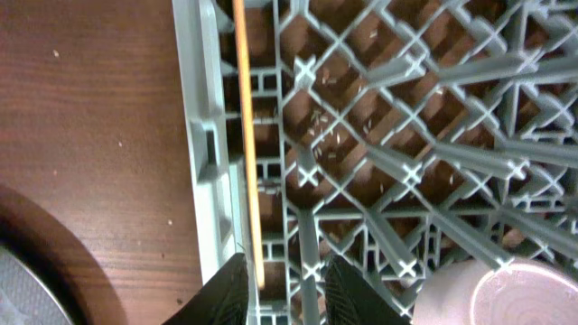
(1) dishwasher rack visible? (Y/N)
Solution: Y.
